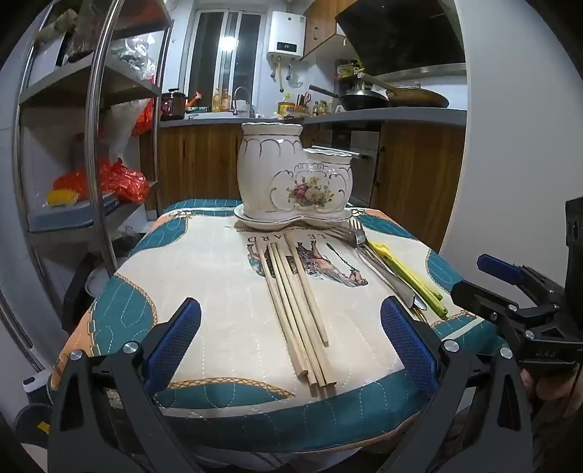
Which is the closer of the two, the surface at <236, 295> or the surface at <432, 119>?
the surface at <236, 295>
how much behind the surface at <183, 247> is the surface at <199, 121>
Report lengths in centimetres.
112.8 centimeters
what is distance of the surface at <441, 238> to the camera
Report lengths in centimetres.
50.4 centimeters
I need to know: is the surface at <206, 247> nearer the camera than the surface at <193, 176> is?
yep
What distance separates the surface at <441, 238> from the surface at <199, 121>? Report lengths in centimetres.
162.5 centimeters
